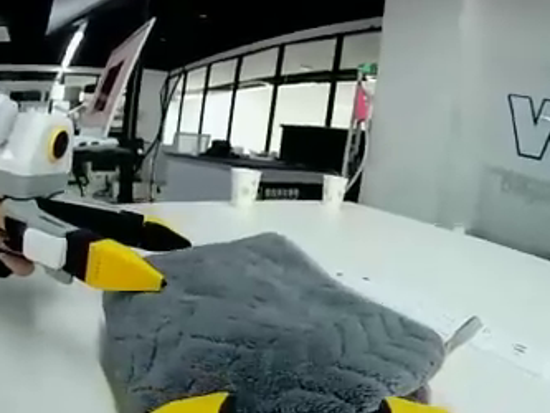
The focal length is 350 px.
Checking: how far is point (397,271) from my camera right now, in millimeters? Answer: 458 millimeters
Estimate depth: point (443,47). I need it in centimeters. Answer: 223.3 centimeters
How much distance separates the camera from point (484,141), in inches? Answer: 87.8 inches
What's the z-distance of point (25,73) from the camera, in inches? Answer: 180.6 inches
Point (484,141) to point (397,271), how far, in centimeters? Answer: 232.2 centimeters
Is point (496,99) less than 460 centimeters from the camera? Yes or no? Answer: yes
